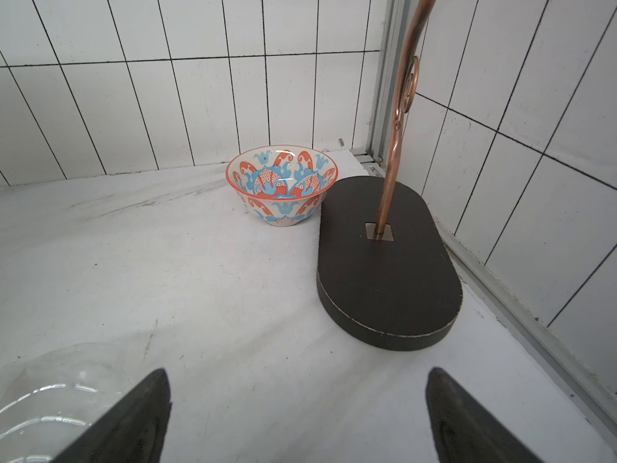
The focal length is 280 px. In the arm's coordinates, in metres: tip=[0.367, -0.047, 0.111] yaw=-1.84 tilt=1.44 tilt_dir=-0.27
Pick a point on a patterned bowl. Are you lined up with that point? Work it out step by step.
Patterned bowl: at (283, 184)
Going straight down, the gripper lands: below the picture
Gap right in the picture: about -0.025 m
Gap up in the picture: about 0.281 m
Picture right, in the arm's axes = (cos(yaw), sin(yaw)) = (cos(-1.84), sin(-1.84)) = (-0.266, -0.964)
Picture up, in the arm's axes = (-sin(yaw), cos(yaw)) = (0.964, -0.266)
Move = gap right * picture right + gap up * picture up = -0.025 * (-0.266, -0.964) + 0.281 * (0.964, -0.266) = (0.278, -0.051) m
Target = tip + move = (0.367, -0.047) + (0.278, -0.051) = (0.645, -0.098) m
Length of the move = sqrt(0.278^2 + (-0.051)^2) = 0.283 m
Lined up (within 0.02 m)? 0.283 >= 0.02, so no
